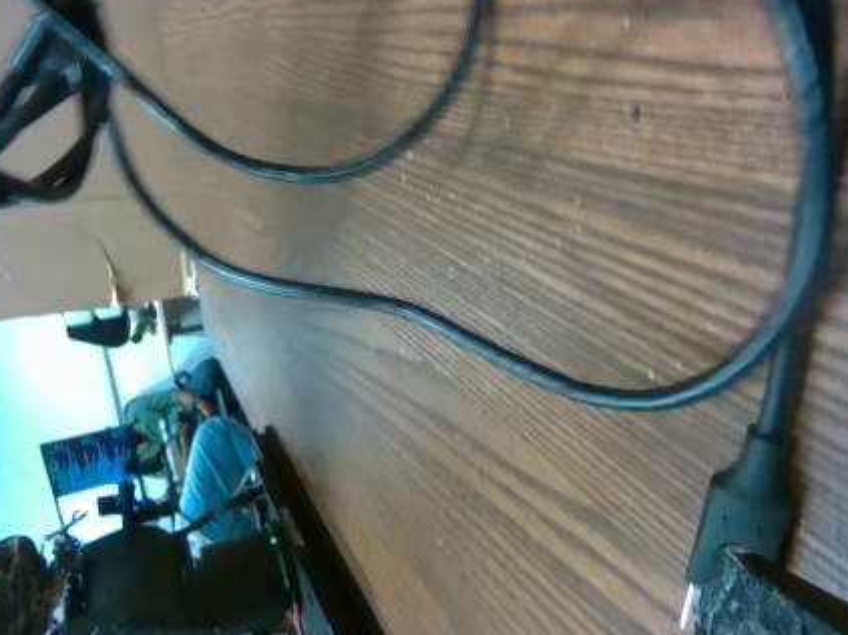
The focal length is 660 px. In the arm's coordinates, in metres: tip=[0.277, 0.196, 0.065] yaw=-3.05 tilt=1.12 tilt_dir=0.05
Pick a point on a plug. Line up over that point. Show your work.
Plug: at (748, 507)
Going straight down, the gripper lands at: (745, 451)
Gap right in the image ≈ 0.004 m
Gap up in the image ≈ -0.010 m
Image right, in the arm's axes = (cos(yaw), sin(yaw)) = (cos(-3.05), sin(-3.05)) = (-0.996, -0.091)
Image up, in the arm's axes = (-sin(yaw), cos(yaw)) = (0.091, -0.996)
Move = gap right · image right + gap up · image up = 0.004 · (-0.996, -0.091) + (-0.010) · (0.091, -0.996) = (-0.005, 0.010) m
Goal = tip + move = (0.277, 0.196) + (-0.005, 0.010) = (0.272, 0.206) m
Distance to move = √((-0.005)² + 0.010²) = 0.011 m
Lined up already (within 0.02 m)? 0.011 < 0.02, so yes
